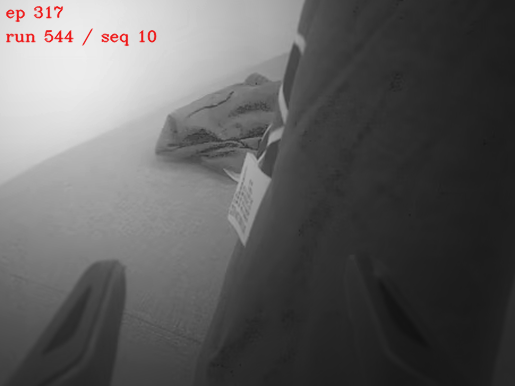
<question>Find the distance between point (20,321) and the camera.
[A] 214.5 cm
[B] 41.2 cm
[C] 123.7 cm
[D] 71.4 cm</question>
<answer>B</answer>
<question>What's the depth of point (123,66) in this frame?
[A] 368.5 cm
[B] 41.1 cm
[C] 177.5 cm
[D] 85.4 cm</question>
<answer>D</answer>
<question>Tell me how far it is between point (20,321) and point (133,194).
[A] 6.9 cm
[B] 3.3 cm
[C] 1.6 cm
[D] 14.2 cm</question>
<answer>D</answer>
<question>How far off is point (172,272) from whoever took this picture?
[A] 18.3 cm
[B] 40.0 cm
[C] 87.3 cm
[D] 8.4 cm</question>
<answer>B</answer>
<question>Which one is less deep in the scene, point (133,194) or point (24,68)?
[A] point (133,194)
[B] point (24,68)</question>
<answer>A</answer>
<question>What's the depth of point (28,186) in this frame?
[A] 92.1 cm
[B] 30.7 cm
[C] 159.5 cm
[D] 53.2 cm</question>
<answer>D</answer>
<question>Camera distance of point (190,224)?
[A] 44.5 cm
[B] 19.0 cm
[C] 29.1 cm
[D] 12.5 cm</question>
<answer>A</answer>
